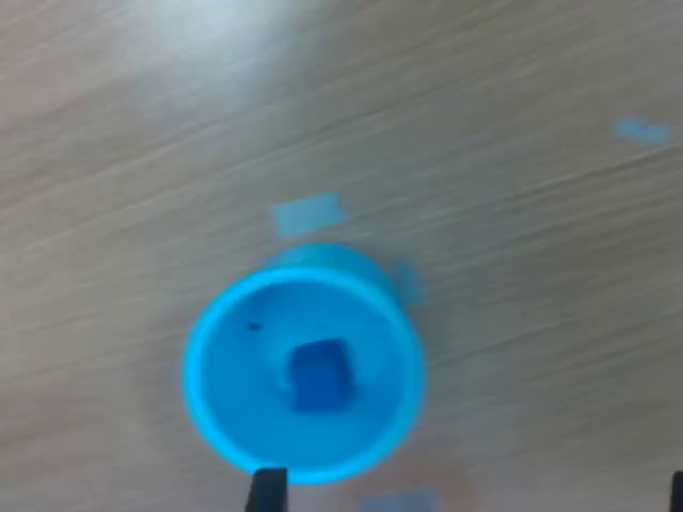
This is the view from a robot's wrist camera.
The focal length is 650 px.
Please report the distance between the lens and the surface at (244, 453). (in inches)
approx. 11.3 in
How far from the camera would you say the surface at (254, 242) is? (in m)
approx. 0.332 m
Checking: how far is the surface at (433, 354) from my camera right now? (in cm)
approx. 34.5 cm
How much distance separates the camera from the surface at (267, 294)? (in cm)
approx. 33.0 cm
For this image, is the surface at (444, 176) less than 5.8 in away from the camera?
no
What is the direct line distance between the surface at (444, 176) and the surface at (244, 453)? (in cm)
approx. 15.8 cm
